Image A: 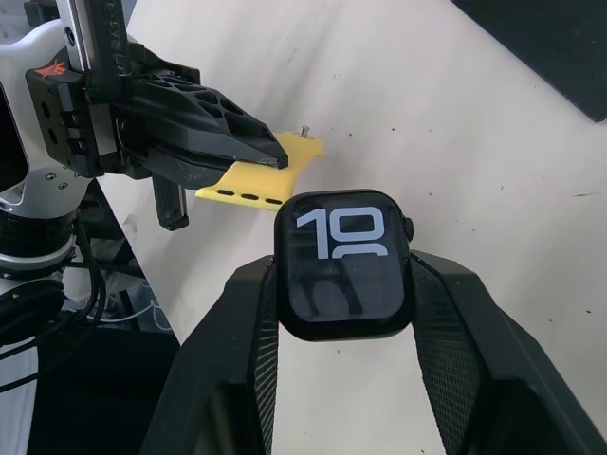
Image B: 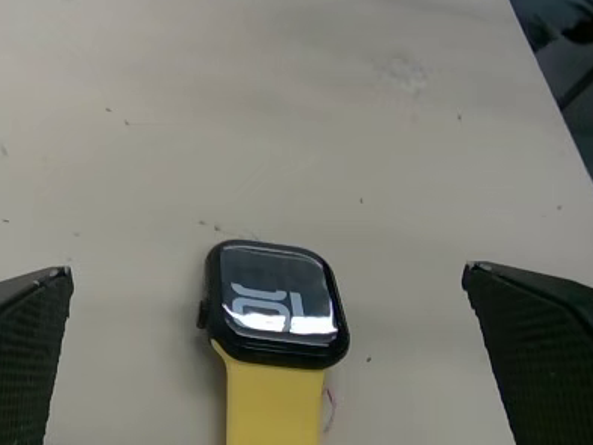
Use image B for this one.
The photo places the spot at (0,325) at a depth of 68 mm.
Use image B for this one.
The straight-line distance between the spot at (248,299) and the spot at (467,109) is 153 mm.
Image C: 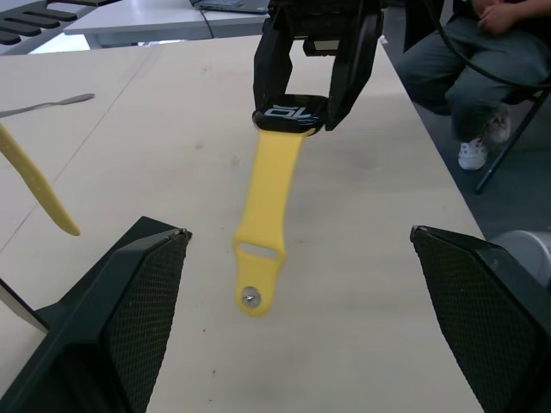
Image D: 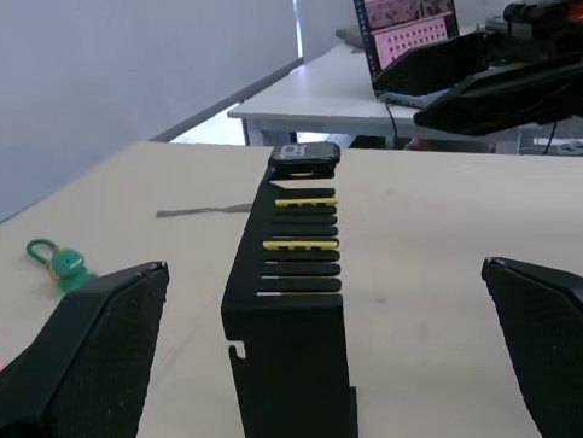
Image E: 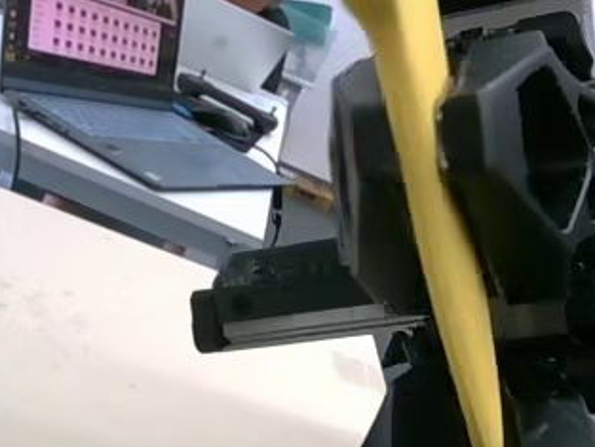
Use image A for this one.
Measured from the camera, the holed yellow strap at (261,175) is 117 mm away.
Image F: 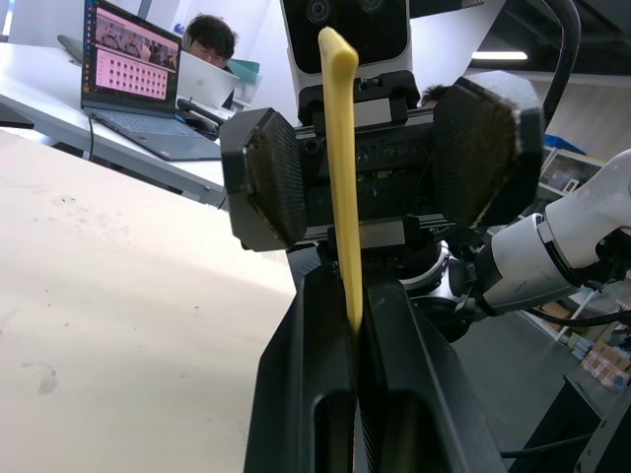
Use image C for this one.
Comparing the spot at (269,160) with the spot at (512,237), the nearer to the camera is the spot at (269,160).
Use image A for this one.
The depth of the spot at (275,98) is 271 mm.
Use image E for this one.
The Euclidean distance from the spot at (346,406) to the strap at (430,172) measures 456 mm.
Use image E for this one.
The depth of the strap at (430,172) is 62 mm.
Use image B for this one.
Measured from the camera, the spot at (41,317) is 83 mm away.
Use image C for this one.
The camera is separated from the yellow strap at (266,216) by 155 mm.
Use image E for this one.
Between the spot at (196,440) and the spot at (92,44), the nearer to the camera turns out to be the spot at (196,440).
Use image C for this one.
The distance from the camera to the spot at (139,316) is 68 mm.
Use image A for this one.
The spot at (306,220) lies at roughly 98 mm from the camera.
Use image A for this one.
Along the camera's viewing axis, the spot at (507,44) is 159 mm out.
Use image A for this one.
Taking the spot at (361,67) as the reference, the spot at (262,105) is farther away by 63 mm.
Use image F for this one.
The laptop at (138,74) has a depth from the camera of 942 mm.
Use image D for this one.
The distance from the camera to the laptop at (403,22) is 1122 mm.
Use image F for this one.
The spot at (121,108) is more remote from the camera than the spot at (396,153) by 803 mm.
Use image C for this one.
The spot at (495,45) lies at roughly 922 mm from the camera.
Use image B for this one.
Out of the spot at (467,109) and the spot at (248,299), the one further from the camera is the spot at (467,109).
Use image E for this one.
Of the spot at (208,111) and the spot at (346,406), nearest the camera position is the spot at (346,406).
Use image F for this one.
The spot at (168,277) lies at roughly 396 mm from the camera.
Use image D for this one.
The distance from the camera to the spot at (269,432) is 197 mm.
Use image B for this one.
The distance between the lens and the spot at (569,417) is 78 mm.
